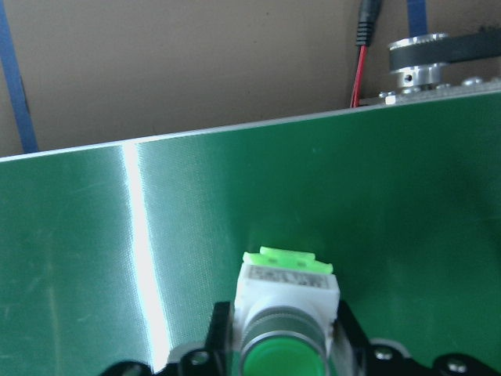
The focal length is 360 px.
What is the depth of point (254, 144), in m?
0.154
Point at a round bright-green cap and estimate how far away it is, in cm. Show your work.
Location: (279, 356)
Endpoints: (246, 356), (319, 356)
Size in the image = 319 − 246 = 73 px
Physical size ≈ 2.4 cm
Depth = focal length × physical size / size in the image = 360 × 2.4 / 73 = 11.8 cm
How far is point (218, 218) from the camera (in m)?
0.162
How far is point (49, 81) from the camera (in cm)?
22.3
